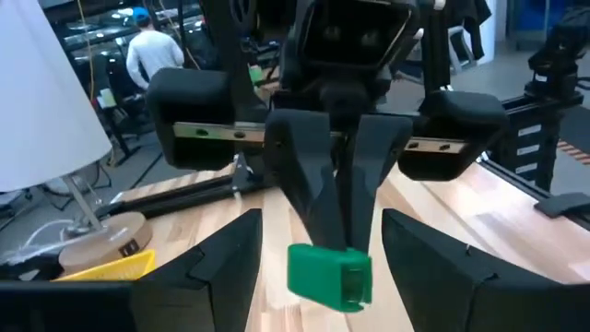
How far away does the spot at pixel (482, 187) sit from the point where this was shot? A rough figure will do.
425 mm

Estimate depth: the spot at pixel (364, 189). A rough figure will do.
136 mm

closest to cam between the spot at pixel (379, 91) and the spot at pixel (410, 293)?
The spot at pixel (410, 293)

